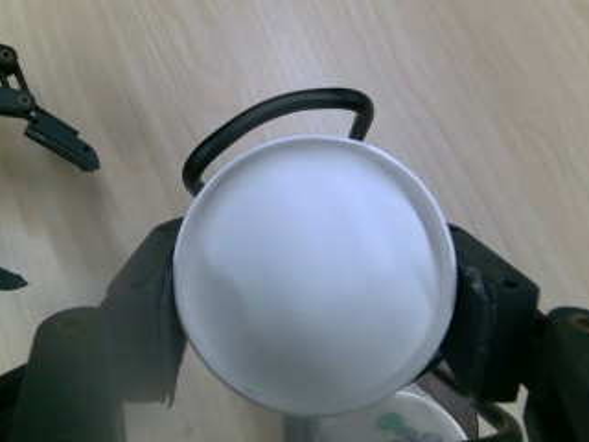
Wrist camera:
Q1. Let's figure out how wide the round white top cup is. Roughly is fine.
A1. 55 mm

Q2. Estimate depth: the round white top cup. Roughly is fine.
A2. 79 mm

